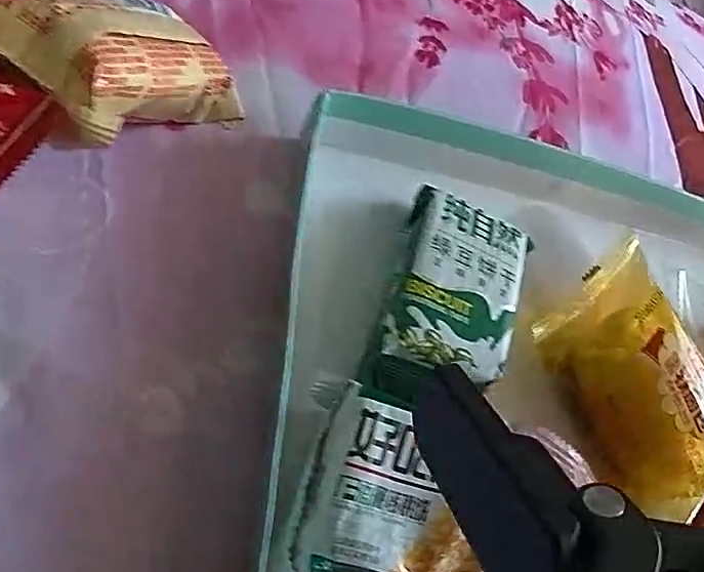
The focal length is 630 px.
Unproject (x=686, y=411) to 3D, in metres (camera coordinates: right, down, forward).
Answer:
(0.120, 0.046, 0.196)

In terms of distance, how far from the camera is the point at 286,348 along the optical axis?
0.171 meters

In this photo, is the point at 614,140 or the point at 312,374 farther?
the point at 614,140

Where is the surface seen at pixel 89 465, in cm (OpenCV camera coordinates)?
(-7.2, 5.4, 16.4)

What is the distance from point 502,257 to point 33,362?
0.503 feet

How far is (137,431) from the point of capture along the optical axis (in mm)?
173

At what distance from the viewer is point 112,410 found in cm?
17.2

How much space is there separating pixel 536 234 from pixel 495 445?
6.86 inches

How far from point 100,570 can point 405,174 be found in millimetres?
172

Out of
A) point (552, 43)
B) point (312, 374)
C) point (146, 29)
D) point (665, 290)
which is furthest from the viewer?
point (552, 43)

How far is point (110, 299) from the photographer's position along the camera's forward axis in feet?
0.595

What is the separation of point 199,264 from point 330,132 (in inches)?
2.64

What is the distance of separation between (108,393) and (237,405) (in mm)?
39

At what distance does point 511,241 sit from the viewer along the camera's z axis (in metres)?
0.216

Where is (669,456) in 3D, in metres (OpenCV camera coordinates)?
(0.117, 0.062, 0.200)

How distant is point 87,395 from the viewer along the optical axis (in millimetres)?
170

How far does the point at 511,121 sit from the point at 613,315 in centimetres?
10.6

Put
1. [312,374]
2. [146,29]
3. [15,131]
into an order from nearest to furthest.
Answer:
[15,131] < [146,29] < [312,374]

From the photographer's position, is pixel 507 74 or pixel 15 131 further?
pixel 507 74

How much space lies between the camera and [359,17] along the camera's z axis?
10.23 inches

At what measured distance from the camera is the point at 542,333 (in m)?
0.210

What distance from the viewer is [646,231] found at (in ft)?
0.938

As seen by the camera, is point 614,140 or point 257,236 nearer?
point 257,236
